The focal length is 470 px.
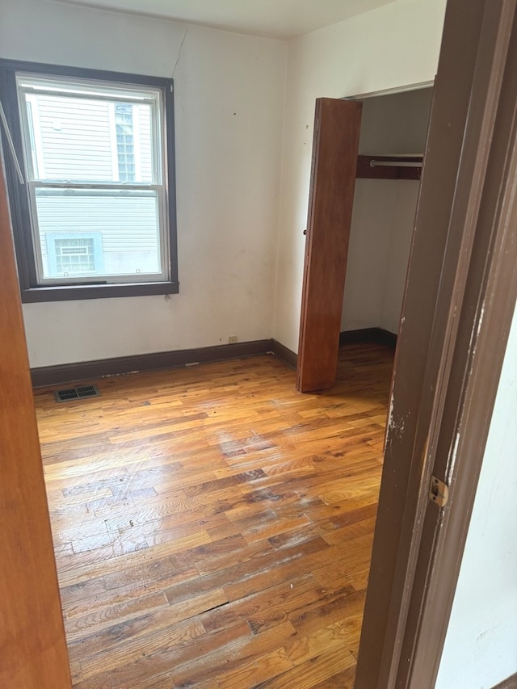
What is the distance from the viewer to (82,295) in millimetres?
3393

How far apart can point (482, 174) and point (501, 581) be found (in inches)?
38.0

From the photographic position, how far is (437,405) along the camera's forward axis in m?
0.82

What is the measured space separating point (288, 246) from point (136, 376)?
160 centimetres

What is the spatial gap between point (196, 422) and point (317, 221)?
5.07 feet

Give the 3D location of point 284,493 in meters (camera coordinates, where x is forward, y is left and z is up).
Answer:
(2.38, -0.13, -0.75)

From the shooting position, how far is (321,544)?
2.04 metres

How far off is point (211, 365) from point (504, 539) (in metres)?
3.07

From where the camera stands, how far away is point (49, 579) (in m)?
0.80

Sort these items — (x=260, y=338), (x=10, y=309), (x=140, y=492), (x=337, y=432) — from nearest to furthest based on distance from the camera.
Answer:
(x=10, y=309) < (x=140, y=492) < (x=337, y=432) < (x=260, y=338)

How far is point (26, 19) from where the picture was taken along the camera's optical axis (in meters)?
2.80

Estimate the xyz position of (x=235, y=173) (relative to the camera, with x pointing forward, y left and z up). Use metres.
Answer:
(3.67, 0.18, 1.33)

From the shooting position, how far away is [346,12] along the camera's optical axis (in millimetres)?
2803

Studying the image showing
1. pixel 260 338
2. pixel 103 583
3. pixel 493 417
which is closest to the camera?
pixel 493 417

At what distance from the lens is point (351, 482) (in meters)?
2.48

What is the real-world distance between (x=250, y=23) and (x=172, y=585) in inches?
131

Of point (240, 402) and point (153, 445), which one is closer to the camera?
point (153, 445)

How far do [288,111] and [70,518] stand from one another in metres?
3.18

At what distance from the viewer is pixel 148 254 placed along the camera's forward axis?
3592mm

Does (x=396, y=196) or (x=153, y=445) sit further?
(x=396, y=196)

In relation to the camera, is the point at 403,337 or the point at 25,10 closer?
the point at 403,337

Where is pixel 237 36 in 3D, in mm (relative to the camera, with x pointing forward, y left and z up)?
(3365, 152, 2189)

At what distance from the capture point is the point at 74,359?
352 centimetres
